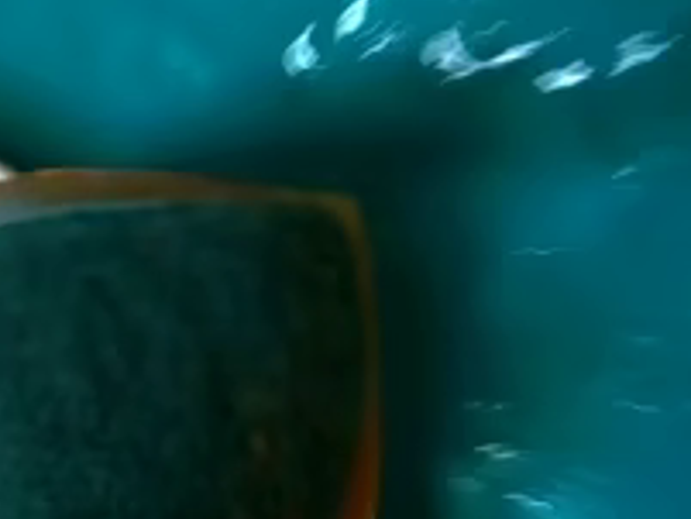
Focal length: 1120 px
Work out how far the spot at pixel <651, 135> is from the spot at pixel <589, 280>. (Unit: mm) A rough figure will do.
18

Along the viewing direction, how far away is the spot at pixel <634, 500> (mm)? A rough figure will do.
148

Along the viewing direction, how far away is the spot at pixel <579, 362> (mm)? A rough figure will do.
146

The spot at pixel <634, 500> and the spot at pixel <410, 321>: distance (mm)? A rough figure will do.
35

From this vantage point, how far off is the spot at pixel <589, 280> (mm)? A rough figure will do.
143

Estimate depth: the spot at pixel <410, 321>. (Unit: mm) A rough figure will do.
149

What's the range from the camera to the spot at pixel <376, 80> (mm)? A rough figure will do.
143

